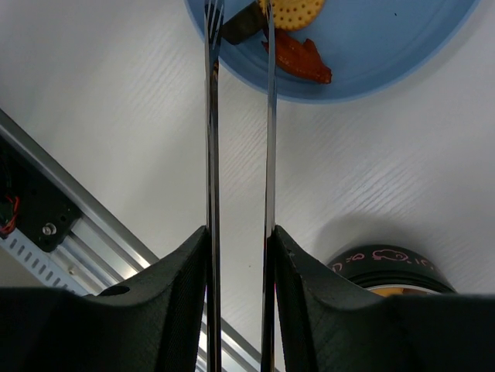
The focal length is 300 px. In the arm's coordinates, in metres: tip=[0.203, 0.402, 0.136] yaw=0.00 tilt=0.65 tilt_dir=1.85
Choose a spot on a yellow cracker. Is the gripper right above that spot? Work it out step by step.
Yellow cracker: pixel (292, 15)
Going straight down, the gripper lands at: (269, 178)
Gap right in the image ≈ 0.015 m
Gap up in the image ≈ 0.122 m
Image right, in the arm's axes = (cos(yaw), sin(yaw)) = (cos(0.00), sin(0.00)) = (1.000, 0.000)
Image up, in the arm's axes = (-sin(yaw), cos(yaw)) = (0.000, 1.000)
Move = gap right * image right + gap up * image up = 0.015 * (1.000, 0.000) + 0.122 * (0.000, 1.000) = (0.015, 0.122) m
Goal = tip + move = (0.203, 0.402) + (0.015, 0.122) = (0.218, 0.524) m
Distance to move = sqrt(0.015^2 + 0.122^2) = 0.123 m
Lined up (within 0.02 m)? 0.123 >= 0.02, so no
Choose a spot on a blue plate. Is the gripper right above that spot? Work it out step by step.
Blue plate: pixel (372, 42)
Going straight down, the gripper lands at: (269, 178)
Gap right in the image ≈ 0.072 m
Gap up in the image ≈ 0.105 m
Image right, in the arm's axes = (cos(yaw), sin(yaw)) = (cos(0.00), sin(0.00)) = (1.000, 0.000)
Image up, in the arm's axes = (-sin(yaw), cos(yaw)) = (0.000, 1.000)
Move = gap right * image right + gap up * image up = 0.072 * (1.000, 0.000) + 0.105 * (0.000, 1.000) = (0.072, 0.105) m
Goal = tip + move = (0.203, 0.402) + (0.072, 0.105) = (0.275, 0.507) m
Distance to move = sqrt(0.072^2 + 0.105^2) = 0.127 m
Lined up (within 0.02 m)? 0.127 >= 0.02, so no
